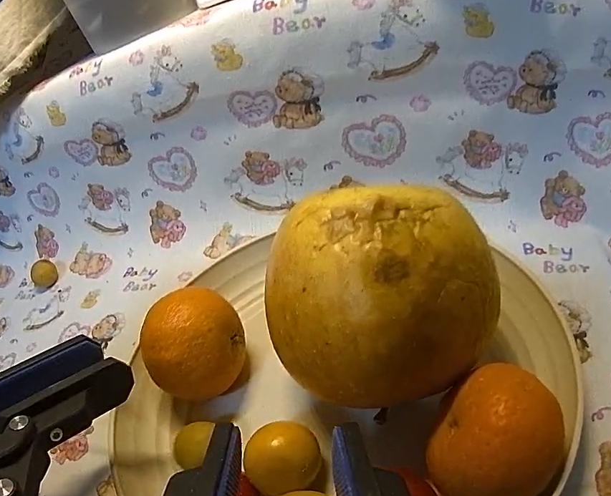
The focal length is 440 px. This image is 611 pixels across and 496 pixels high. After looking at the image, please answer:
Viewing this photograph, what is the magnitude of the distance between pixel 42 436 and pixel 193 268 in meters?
0.177

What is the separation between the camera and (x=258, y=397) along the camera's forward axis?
186 millimetres

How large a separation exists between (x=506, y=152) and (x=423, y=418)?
0.157 meters

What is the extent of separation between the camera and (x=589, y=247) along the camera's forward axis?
21.5cm

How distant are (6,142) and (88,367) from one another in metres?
0.245

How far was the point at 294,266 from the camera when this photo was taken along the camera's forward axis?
0.136 m

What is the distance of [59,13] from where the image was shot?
0.250 m

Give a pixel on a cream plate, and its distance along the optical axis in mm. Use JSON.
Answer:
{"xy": [569, 353], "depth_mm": 143}

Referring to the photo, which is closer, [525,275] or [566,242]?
[525,275]

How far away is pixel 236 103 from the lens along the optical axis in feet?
0.796

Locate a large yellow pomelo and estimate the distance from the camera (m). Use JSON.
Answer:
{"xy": [379, 297], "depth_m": 0.120}

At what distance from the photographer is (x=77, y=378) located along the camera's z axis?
0.131m

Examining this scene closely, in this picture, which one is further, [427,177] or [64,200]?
[64,200]

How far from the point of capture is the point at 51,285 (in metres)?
0.318

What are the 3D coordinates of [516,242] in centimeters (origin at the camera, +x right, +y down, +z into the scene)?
(12.0, -0.7, 23.1)

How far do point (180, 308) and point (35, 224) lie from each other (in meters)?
0.246

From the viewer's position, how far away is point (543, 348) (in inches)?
6.21

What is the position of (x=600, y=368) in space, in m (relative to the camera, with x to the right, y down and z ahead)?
(0.131, 0.047, 0.157)

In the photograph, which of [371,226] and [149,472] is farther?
[149,472]
